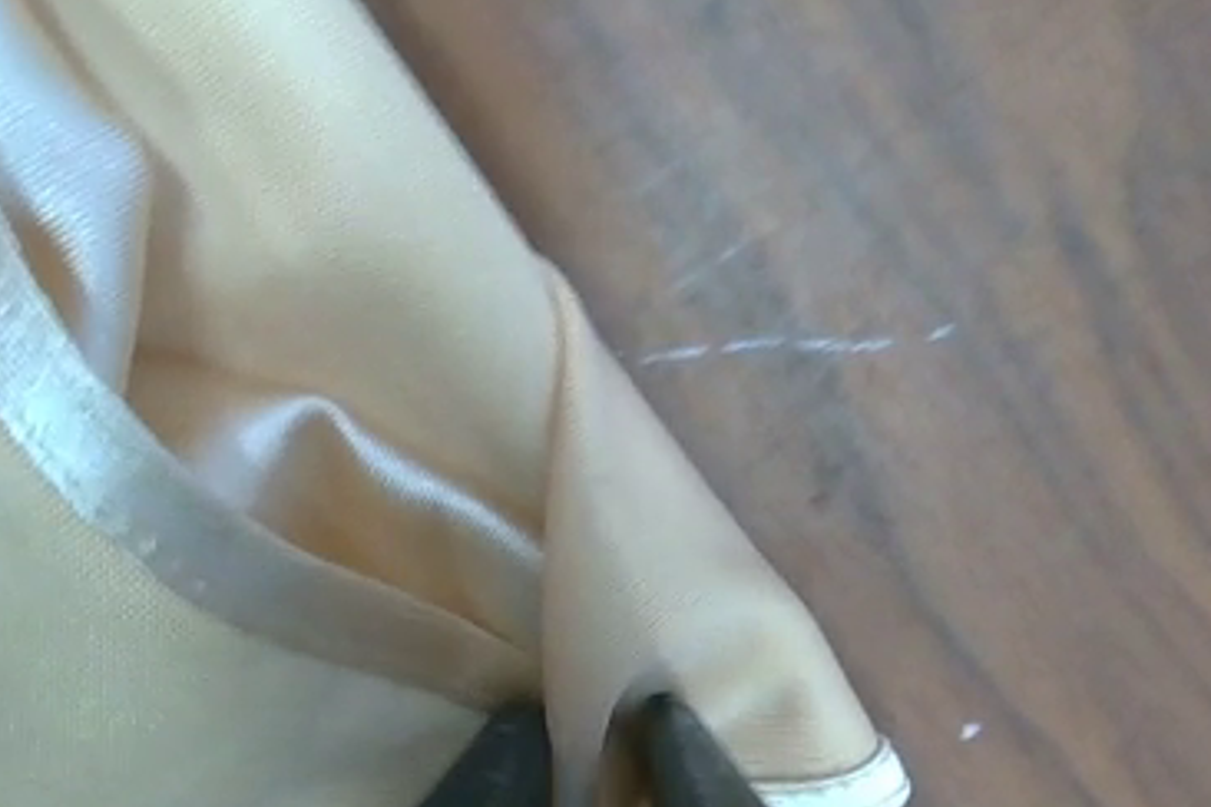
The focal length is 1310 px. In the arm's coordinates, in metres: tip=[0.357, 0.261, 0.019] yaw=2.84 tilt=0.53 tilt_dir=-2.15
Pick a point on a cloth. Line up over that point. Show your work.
Cloth: at (67, 418)
Going straight down, the gripper lands at: (593, 729)
Gap right in the picture ≈ -0.050 m
Gap up in the picture ≈ 0.040 m
Picture right, in the arm's axes = (cos(yaw), sin(yaw)) = (cos(2.84), sin(2.84)) = (-0.955, 0.297)
Picture up, in the arm's axes = (-sin(yaw), cos(yaw)) = (-0.297, -0.955)
Move = gap right · picture right + gap up · picture up = -0.050 · (-0.955, 0.297) + 0.040 · (-0.297, -0.955) = (0.036, -0.053) m
Goal = tip + move = (0.357, 0.261) + (0.036, -0.053) = (0.393, 0.208) m
Length of the move = √(0.036² + (-0.053)²) = 0.064 m
Already lined up (within 0.02 m)? 0.064 ≥ 0.02, so no
